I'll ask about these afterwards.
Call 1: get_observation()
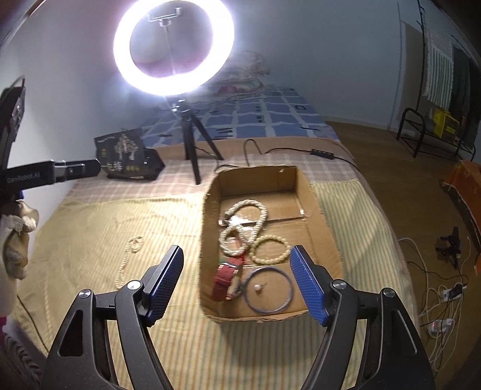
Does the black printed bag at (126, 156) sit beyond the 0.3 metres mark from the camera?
yes

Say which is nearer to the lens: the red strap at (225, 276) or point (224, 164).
the red strap at (225, 276)

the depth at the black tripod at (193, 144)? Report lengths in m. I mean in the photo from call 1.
around 0.415 metres

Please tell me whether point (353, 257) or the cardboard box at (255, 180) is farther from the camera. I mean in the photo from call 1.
the cardboard box at (255, 180)

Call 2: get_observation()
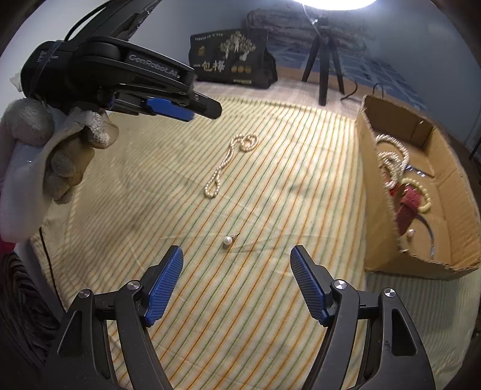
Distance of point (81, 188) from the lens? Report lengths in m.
around 0.259 metres

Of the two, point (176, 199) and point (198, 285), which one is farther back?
point (176, 199)

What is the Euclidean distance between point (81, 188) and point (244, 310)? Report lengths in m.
around 0.346 metres

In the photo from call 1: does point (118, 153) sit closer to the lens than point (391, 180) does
yes

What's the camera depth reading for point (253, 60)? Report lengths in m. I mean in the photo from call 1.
around 0.845 metres

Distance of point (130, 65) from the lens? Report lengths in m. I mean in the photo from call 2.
around 0.069 metres

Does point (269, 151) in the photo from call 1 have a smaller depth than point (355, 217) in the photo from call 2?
no

